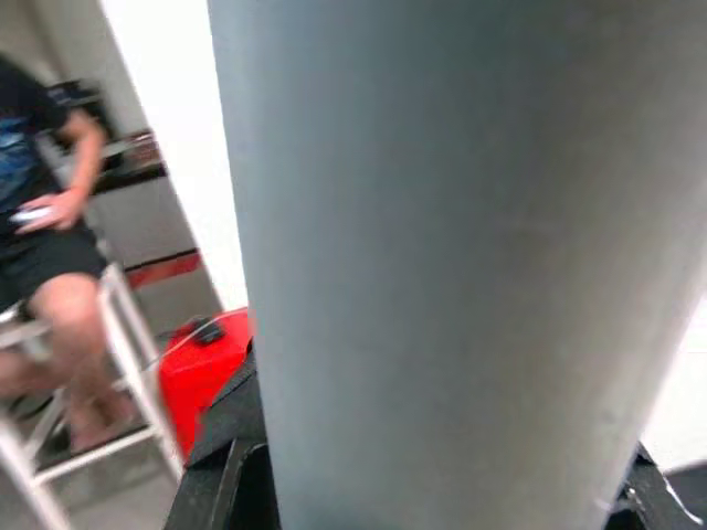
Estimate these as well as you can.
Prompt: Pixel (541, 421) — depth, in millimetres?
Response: 54

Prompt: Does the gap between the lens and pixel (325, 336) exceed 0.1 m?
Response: No

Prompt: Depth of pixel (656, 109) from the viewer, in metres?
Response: 0.044

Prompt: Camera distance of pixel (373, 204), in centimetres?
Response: 4.8

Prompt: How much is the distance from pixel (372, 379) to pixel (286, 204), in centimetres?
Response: 2.3

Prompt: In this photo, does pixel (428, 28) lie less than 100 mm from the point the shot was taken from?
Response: Yes

